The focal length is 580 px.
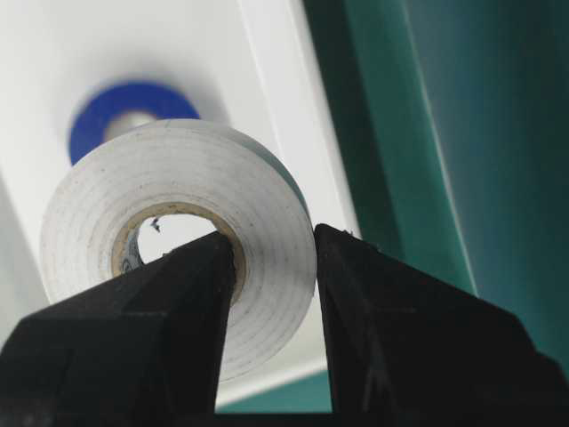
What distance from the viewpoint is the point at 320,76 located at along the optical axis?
337mm

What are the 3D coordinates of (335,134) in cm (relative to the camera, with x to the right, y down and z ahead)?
(3.5, -5.4, 35.9)

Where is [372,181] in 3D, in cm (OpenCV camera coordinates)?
(6.0, -2.7, 37.1)

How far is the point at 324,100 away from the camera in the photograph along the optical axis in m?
0.34

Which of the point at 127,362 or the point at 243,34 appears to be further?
the point at 243,34

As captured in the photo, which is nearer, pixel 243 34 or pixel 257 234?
pixel 257 234

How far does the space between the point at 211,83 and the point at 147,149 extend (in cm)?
22.1

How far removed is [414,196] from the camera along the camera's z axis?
378 millimetres

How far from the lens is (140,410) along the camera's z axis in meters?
0.08

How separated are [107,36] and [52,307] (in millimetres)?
269

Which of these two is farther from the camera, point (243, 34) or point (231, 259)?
point (243, 34)

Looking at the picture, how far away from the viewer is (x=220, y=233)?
14.4 centimetres

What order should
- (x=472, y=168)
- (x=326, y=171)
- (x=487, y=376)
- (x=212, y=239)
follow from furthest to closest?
(x=472, y=168)
(x=326, y=171)
(x=212, y=239)
(x=487, y=376)

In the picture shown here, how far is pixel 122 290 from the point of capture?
10.1cm

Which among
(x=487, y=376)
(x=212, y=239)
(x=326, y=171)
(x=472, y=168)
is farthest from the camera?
(x=472, y=168)

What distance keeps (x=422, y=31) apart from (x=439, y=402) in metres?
0.31

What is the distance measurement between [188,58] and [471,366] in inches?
11.61

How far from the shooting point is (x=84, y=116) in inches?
12.35

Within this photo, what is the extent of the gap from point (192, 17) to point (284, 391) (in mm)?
244

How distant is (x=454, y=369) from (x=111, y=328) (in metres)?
0.05

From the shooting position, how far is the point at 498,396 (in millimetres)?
77

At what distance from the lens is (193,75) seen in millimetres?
340

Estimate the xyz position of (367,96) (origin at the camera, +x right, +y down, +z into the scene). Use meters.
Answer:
(0.055, -0.079, 0.361)
